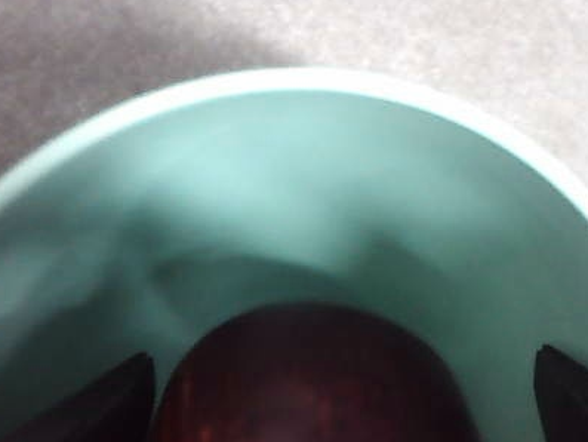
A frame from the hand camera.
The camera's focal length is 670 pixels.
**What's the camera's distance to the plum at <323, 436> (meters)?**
0.094 meters.

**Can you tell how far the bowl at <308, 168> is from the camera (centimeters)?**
13.3 centimeters.

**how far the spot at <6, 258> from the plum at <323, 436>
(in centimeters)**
5.2 centimeters.

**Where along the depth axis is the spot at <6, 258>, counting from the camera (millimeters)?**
102 millimeters.

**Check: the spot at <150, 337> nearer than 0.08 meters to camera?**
No.

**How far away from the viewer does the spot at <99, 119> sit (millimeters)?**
95 millimeters.

